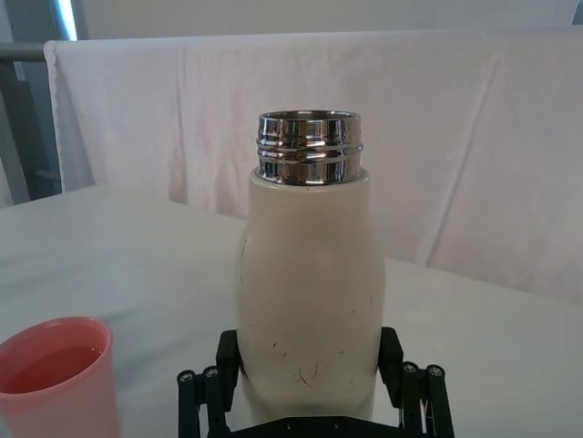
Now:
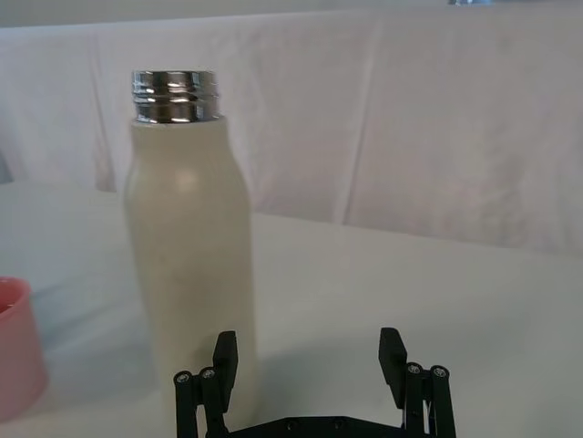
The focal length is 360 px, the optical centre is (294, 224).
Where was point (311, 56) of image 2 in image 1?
[411, 78]
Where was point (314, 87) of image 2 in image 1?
[410, 112]
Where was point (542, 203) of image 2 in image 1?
out of view
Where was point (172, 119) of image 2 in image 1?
[307, 182]
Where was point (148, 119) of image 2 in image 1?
[274, 178]
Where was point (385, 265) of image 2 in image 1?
[486, 324]
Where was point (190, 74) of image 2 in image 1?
[334, 123]
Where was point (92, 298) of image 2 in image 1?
[164, 331]
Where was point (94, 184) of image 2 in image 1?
[167, 195]
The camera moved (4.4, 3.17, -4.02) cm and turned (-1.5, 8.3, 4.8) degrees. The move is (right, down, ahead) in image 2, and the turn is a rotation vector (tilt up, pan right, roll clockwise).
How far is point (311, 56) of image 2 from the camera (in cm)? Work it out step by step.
In image 1: (411, 78)
Lens distortion: small
Corrected for the turn = (411, 78) rotated by (1.5, -8.3, -4.8) degrees = (344, 65)
Disparity in x = 344 − 311 = 33 px
Pixels from centre = 344 − 294 = 50 px
Depth = (focal length × move right − pixels from centre × move ahead) ÷ disparity = (360 × 4.4 − 50 × (-4.02)) ÷ 33 = (1584 − (-201)) ÷ 33 = 1785 ÷ 33 = 54.1 cm
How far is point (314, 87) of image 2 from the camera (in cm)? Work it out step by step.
In image 1: (410, 112)
Lens distortion: small
Corrected for the turn = (410, 112) rotated by (1.5, -8.3, -4.8) degrees = (346, 99)
Disparity in x = 346 − 314 = 32 px
Pixels from centre = 346 − 294 = 52 px
Depth = (focal length × move right − pixels from centre × move ahead) ÷ disparity = (360 × 4.4 − 52 × (-4.02)) ÷ 32 = (1584 − (-209.04)) ÷ 32 = 1793.04 ÷ 32 = 56.0 cm
